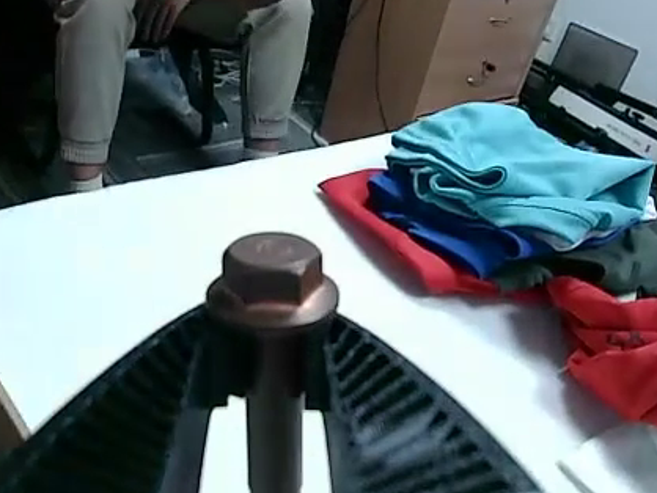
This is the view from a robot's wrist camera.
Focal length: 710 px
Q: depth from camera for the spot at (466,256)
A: 47.6 cm
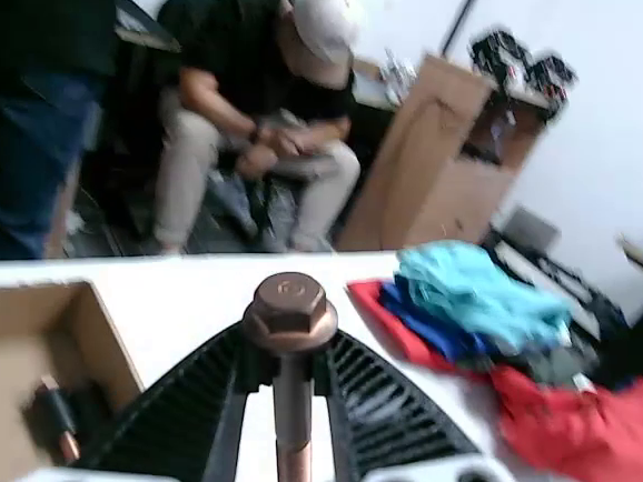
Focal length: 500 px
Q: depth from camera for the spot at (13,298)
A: 34.1 cm
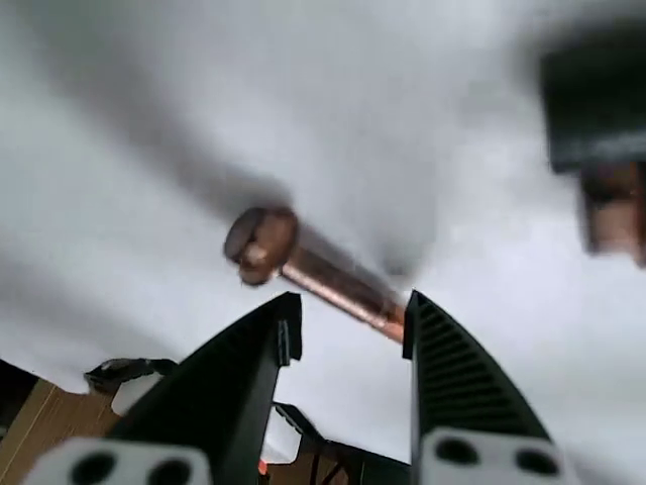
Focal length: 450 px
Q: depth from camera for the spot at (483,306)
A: 14.8 cm
